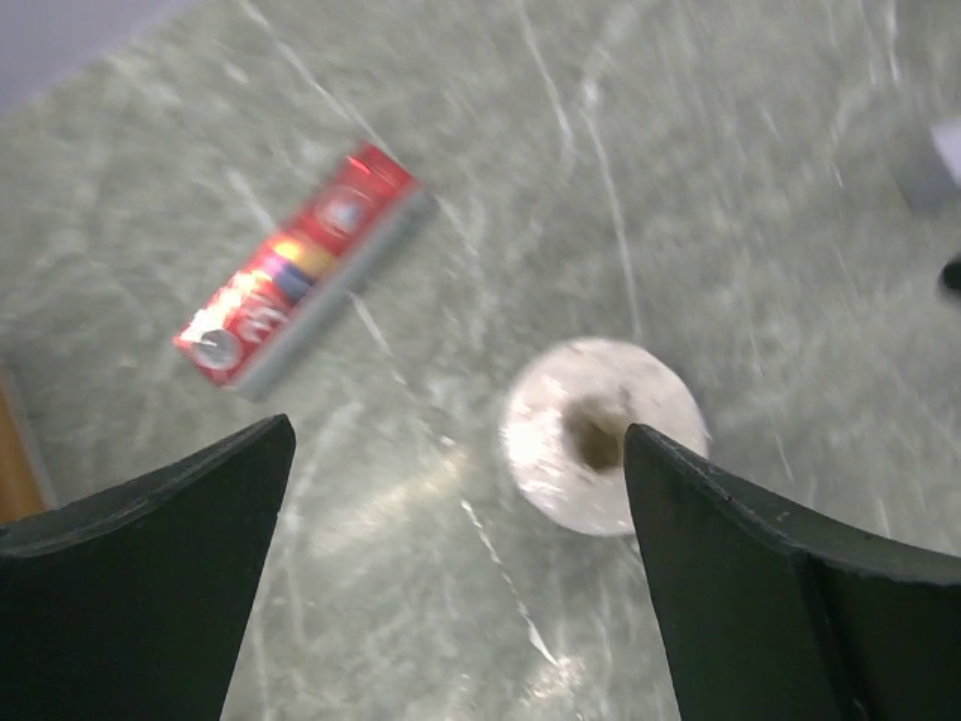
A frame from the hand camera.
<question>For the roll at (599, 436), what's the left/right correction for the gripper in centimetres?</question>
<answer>right 6.5</answer>
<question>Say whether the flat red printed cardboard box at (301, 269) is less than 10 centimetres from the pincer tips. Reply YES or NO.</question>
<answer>NO</answer>
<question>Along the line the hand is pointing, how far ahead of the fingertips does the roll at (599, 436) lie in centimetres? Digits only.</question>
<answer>7.7</answer>
